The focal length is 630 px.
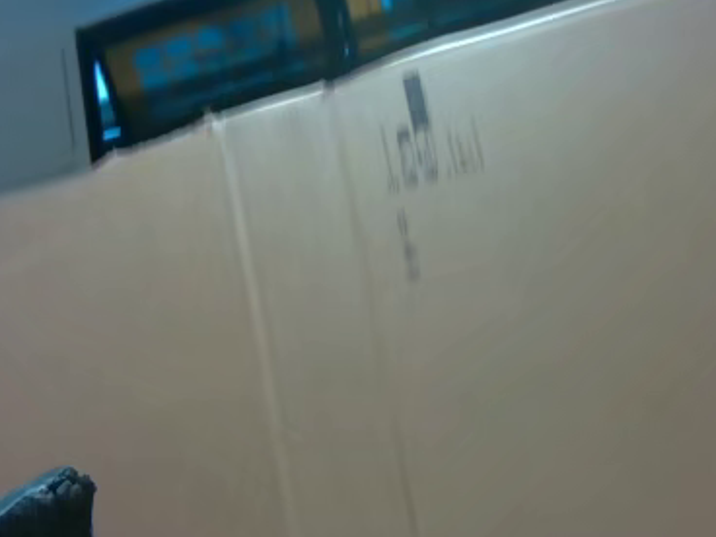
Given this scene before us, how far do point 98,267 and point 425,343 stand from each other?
43.3 centimetres

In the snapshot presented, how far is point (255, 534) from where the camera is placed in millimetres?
720

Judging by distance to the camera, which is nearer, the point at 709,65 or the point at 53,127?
the point at 709,65

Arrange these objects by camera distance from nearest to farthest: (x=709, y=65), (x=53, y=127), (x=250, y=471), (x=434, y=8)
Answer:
(x=709, y=65) < (x=250, y=471) < (x=434, y=8) < (x=53, y=127)

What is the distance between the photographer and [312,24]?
7.495 feet

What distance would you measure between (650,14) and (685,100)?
0.10 meters

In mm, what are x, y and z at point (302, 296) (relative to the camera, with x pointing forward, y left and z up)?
(729, 61, -32)

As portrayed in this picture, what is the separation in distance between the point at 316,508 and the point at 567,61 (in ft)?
1.82

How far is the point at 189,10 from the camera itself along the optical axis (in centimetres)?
241.7

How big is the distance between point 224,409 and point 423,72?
0.45 m

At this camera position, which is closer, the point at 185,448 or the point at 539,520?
the point at 539,520

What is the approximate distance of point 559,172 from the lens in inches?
25.37

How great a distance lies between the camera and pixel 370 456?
0.68 meters

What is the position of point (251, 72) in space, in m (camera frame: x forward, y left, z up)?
(2.347, 0.378, 0.711)

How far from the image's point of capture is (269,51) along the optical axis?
7.639 feet

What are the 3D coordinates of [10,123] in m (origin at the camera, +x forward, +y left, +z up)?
(2.560, 1.323, 0.556)

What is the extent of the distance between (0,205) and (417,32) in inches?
64.53

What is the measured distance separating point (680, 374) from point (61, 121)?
2477mm

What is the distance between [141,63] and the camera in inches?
97.21

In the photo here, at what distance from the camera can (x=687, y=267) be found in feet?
1.95

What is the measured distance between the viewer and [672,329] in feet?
1.95

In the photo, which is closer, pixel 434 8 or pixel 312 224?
pixel 312 224

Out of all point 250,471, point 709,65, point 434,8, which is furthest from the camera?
point 434,8
